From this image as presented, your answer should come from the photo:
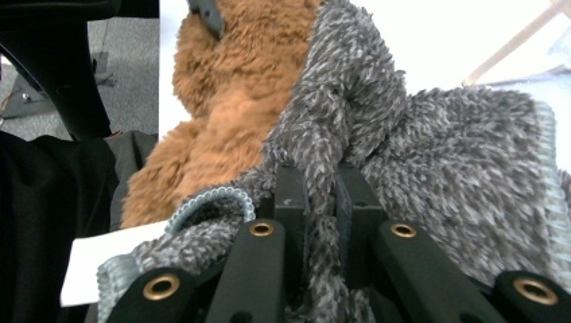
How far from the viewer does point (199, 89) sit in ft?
0.594

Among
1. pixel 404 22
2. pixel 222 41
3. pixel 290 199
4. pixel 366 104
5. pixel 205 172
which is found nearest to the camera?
pixel 290 199

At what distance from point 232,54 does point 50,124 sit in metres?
1.275

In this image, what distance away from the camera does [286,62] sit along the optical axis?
17.0 cm

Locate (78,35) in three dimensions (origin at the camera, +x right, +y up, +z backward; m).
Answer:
(-0.264, 0.161, -0.371)

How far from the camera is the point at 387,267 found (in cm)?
6.3

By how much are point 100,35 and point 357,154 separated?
1.705m

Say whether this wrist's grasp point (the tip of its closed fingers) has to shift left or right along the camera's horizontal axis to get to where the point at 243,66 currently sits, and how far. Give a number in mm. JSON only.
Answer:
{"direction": "left", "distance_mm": 33}

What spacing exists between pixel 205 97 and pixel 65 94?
37.2cm

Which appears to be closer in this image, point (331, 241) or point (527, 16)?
point (331, 241)

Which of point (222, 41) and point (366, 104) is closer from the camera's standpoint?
point (366, 104)

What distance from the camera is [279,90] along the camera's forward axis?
16.6cm

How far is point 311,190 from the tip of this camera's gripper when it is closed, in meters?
0.026

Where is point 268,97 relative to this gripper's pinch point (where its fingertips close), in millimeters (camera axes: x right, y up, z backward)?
(-18, 42, -52)

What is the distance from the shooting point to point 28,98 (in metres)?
1.149

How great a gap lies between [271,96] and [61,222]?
250mm

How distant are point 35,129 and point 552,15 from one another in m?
1.433

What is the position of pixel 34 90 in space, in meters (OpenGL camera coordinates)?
(-1.011, 0.285, -1.170)

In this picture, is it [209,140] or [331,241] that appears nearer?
[331,241]

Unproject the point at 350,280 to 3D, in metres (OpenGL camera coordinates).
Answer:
(0.017, -0.031, -0.077)

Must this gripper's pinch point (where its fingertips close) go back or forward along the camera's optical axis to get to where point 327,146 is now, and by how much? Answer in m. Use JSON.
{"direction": "back", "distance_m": 0.021}

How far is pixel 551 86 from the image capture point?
0.303 meters

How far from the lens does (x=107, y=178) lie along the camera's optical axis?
1.115ft

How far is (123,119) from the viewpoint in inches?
44.67

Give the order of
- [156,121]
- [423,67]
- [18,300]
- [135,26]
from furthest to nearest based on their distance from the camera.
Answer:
[135,26] > [156,121] > [423,67] > [18,300]

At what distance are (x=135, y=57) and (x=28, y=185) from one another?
1.250 meters

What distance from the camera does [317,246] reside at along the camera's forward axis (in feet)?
0.268
